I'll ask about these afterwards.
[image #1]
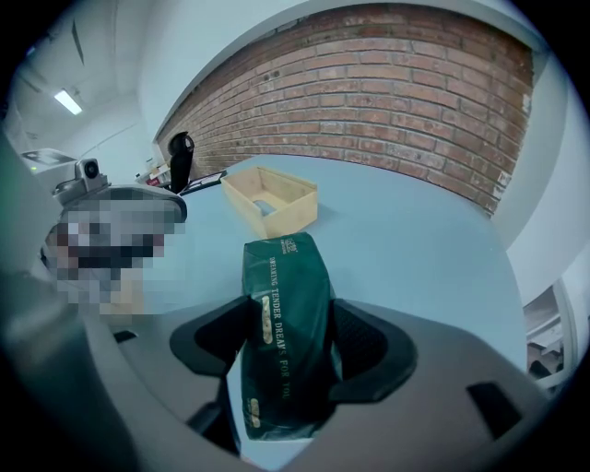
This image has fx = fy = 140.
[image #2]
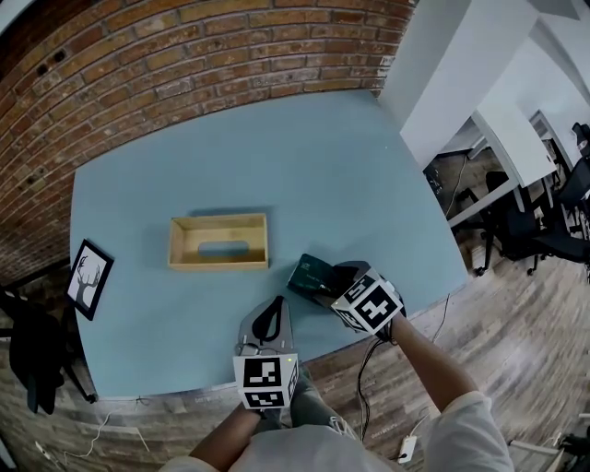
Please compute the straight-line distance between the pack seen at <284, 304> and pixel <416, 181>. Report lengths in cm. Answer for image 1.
62.1 centimeters
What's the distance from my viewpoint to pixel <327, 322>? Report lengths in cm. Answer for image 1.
8.0 centimeters
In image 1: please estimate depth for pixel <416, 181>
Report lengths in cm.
40.7 centimeters
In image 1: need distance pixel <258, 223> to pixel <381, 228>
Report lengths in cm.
24.2 centimeters
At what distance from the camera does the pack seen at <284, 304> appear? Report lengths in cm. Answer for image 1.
8.5 centimeters
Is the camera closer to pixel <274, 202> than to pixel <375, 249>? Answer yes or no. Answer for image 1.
No
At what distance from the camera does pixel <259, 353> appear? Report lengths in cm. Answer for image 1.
6.9 centimeters
